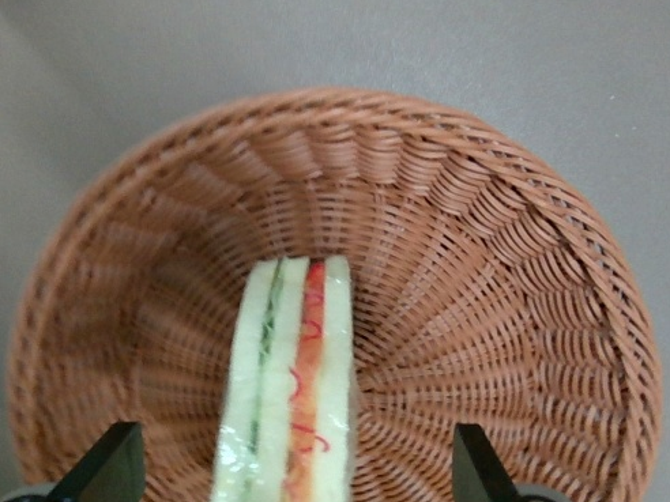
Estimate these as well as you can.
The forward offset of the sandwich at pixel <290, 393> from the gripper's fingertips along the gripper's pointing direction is 5 centimeters.
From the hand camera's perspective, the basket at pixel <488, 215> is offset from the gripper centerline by 6 centimeters up.
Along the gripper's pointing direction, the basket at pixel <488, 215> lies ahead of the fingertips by 9 centimeters.
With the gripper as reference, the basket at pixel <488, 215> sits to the right.
